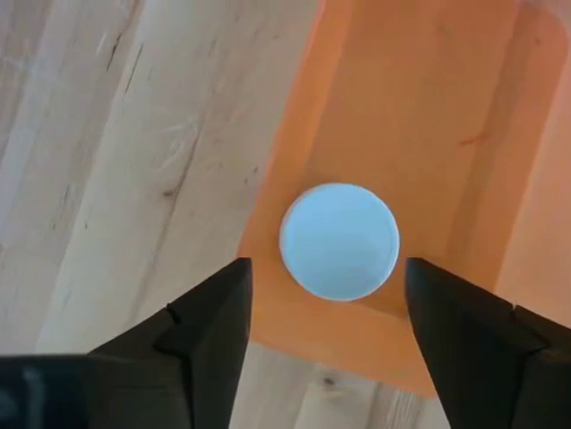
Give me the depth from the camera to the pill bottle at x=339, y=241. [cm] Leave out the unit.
11.8
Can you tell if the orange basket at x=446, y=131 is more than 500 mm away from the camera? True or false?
False.
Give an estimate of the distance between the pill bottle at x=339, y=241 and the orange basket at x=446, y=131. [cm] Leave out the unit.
10.6
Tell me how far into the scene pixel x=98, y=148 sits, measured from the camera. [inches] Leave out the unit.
7.7
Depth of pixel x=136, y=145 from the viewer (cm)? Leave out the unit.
19.5
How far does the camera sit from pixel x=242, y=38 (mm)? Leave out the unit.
193
